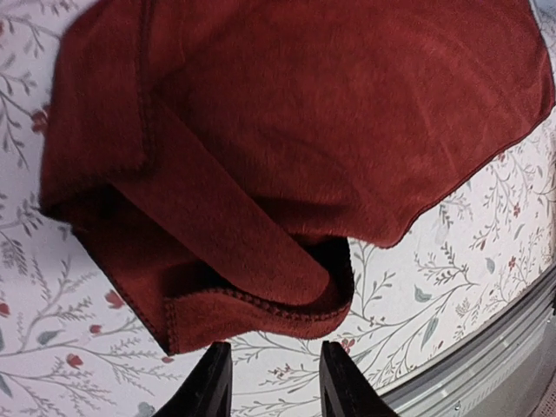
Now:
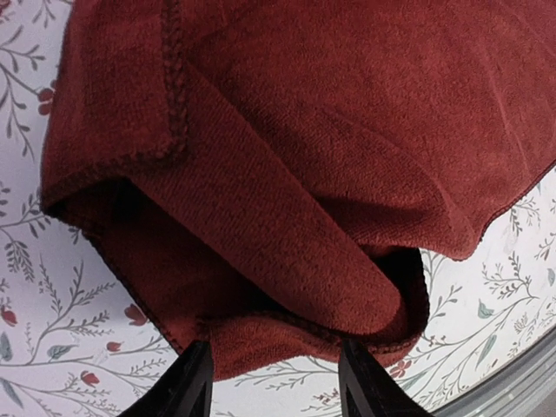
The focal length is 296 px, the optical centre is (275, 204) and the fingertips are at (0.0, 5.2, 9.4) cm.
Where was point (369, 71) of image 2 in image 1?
[301, 94]
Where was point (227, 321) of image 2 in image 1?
[188, 299]
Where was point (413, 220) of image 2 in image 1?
[332, 213]
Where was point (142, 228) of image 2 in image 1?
[119, 225]
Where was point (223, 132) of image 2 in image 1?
[182, 149]
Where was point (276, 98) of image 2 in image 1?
[223, 120]
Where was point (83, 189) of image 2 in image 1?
[78, 194]
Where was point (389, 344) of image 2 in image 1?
[319, 313]
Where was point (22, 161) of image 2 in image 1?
[17, 171]
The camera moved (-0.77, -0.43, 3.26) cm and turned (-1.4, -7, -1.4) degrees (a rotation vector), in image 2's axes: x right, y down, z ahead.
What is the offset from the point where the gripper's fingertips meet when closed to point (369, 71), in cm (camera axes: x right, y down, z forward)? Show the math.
Same point in image 1: (301, 94)
Lens distortion: too large to triangulate
Estimated depth ≈ 12.2 cm
Right of the camera ≈ 4.3 cm
Down from the camera ≈ -6.1 cm
From the fingertips = (right, down, depth) - fingertips = (4.3, -6.1, 12.2) - (0.0, 5.2, 9.4) = (4.3, -11.3, 2.8) cm
Is that point where the fingertips would close? no
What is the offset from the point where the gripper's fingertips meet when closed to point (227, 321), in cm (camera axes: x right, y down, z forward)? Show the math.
Same point in image 1: (188, 299)
Lens distortion: small
Corrected for the turn = (188, 299) rotated by (1.4, 7, 1.4) degrees = (224, 287)
Disparity in y = 287 - 321 = -34 px
Pixels from centre = 287 - 204 = 83 px
Depth = (focal length × move down - pixels from centre × move ahead) / disparity = (296 × (-0.43) - 83 × 3.26) / (-34) = (-127.28 - 270.58) / (-34) = -397.86 / (-34) = 11.7 cm
Right of the camera ≈ -2.0 cm
Down from the camera ≈ 4.9 cm
From the fingertips = (right, down, depth) - fingertips = (-2.0, 4.9, 11.7) - (0.0, 5.2, 9.4) = (-2.0, -0.3, 2.3) cm
Is that point where the fingertips would close? no
